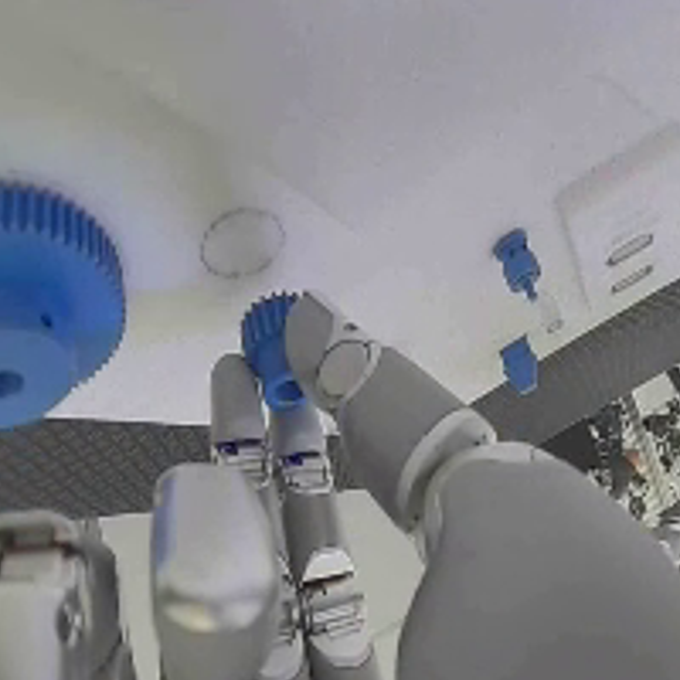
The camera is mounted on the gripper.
For the spot at (49, 331) versus the spot at (154, 321), the deeper object is the spot at (154, 321).
The spot at (22, 375) sits 9.5 cm from the camera.
The spot at (79, 158) has a depth from the camera of 8.7 cm.
The spot at (481, 147) is at a depth of 12.7 cm.
